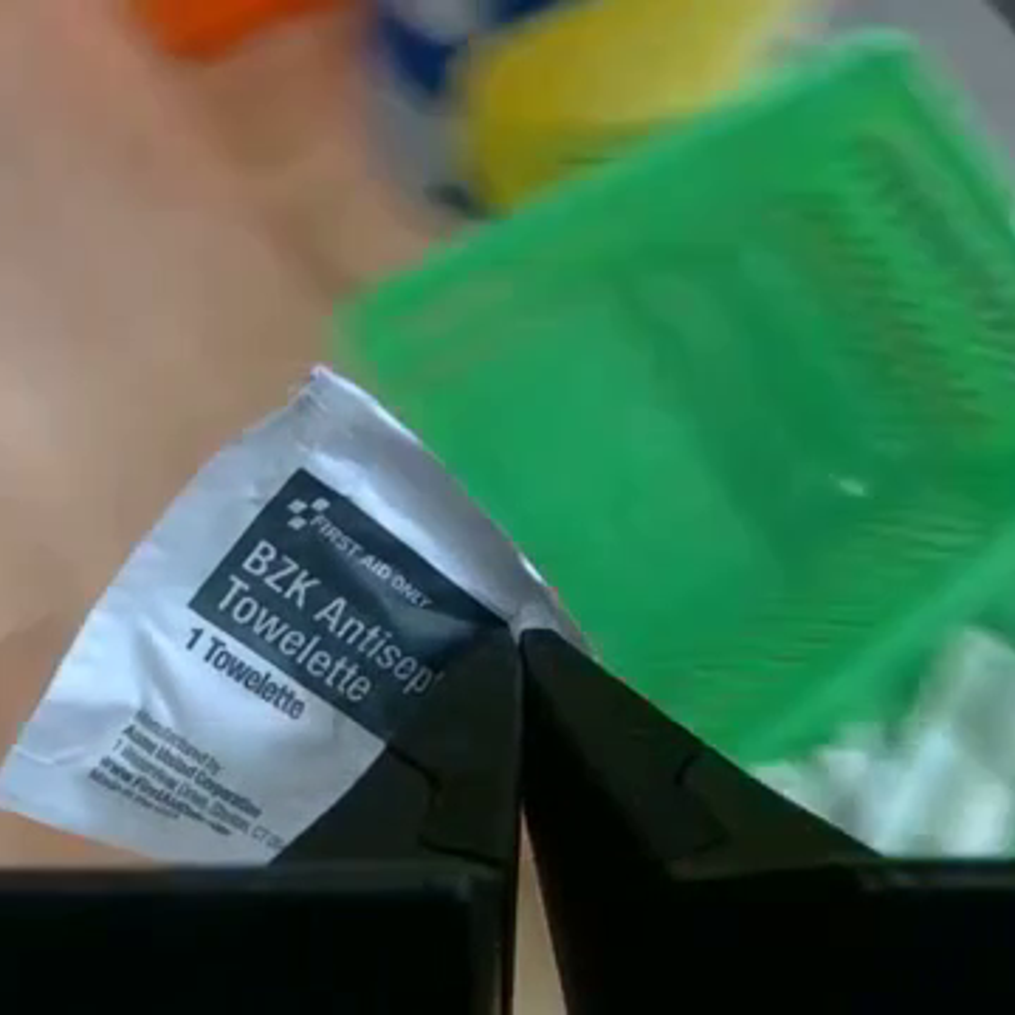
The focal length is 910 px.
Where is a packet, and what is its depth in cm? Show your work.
Position in the image: (320, 573)
Edges: (76, 829), (439, 467)
Size in the image = sqrt((439 - 76)^2 + (829 - 467)^2) = 513 px
Actual size: about 5.5 cm
Depth = focal length * actual size / size in the image = 910 * 5.5 / 513 = 9.8 cm
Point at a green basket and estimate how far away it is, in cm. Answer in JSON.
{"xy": [776, 376], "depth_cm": 24.9}
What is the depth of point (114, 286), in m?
0.242
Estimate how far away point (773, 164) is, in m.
0.234
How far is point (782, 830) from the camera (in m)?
0.061
